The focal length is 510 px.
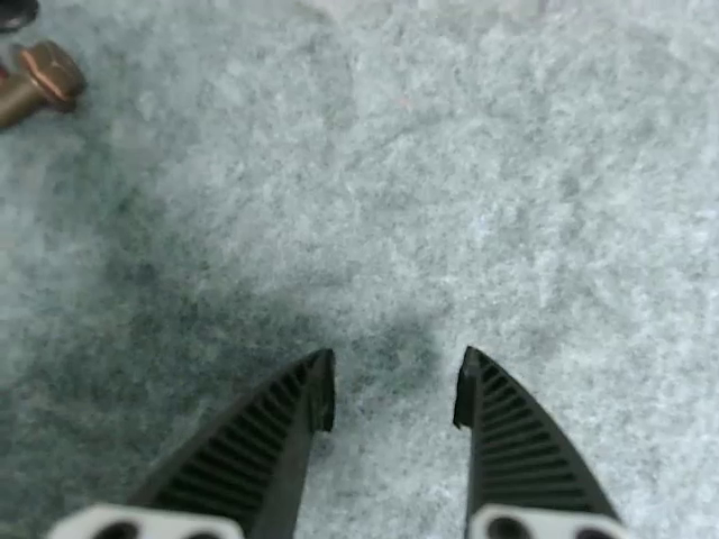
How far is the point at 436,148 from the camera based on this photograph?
5.65 inches

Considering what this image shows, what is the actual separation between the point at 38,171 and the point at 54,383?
0.192 feet

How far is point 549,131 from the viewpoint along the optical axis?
14.5 cm

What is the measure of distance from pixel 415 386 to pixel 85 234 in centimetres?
9.8

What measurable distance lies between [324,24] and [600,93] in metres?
0.083

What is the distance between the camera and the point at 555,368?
0.135 metres

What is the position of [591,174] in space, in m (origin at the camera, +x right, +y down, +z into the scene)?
(0.061, -0.027, 0.143)

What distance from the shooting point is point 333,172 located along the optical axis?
0.142 meters

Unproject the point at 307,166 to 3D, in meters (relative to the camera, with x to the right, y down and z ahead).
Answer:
(-0.018, -0.029, 0.142)

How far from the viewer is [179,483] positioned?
82 mm

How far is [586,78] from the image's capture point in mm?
148

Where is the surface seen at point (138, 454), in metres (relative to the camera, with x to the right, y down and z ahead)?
(-0.060, 0.047, 0.130)

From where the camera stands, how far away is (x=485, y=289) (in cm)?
13.8

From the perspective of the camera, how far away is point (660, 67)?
0.488 feet

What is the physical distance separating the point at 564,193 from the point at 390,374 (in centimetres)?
7.0

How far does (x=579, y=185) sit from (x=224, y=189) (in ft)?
0.325

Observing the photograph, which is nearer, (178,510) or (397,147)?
(178,510)

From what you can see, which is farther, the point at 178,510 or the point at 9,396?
the point at 9,396

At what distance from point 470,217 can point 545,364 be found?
4.4cm

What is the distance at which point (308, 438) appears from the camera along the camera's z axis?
0.110 metres
